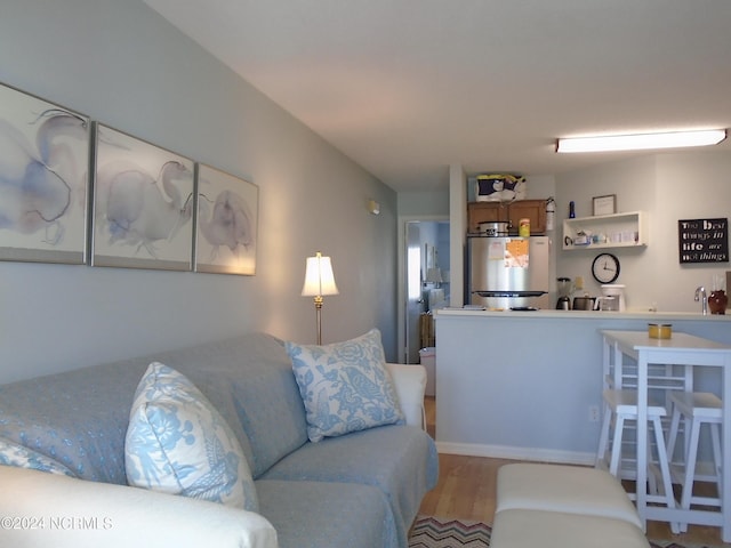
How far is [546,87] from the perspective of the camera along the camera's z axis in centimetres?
325

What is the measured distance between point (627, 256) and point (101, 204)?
16.1 feet

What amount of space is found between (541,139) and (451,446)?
8.33ft

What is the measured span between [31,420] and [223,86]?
6.78 feet

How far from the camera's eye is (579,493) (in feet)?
5.97

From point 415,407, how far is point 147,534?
1.95 m

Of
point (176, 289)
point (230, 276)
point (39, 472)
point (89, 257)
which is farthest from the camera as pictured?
point (230, 276)

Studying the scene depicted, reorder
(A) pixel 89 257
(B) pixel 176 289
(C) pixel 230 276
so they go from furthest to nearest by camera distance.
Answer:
(C) pixel 230 276, (B) pixel 176 289, (A) pixel 89 257

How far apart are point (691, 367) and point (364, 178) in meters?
3.53

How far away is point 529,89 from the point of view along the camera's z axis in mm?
3291

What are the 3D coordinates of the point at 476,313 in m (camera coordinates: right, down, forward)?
(0.79, 0.28, 3.88)

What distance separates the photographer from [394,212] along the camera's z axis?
699 centimetres

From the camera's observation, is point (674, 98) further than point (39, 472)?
Yes

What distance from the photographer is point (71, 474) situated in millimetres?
1240

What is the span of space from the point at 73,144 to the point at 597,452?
316 cm

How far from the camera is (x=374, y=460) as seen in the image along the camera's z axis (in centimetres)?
210

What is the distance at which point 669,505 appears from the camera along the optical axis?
104 inches

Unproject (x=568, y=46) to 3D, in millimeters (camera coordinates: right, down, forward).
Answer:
(1001, -1126, 2689)

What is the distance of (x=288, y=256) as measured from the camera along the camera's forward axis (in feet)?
12.3

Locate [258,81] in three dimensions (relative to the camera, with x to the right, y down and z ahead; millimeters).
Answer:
(-620, -1118, 3162)

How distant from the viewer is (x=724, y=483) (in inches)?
100.0

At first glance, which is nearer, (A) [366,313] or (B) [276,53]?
(B) [276,53]

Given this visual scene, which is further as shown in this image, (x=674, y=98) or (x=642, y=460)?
(x=674, y=98)
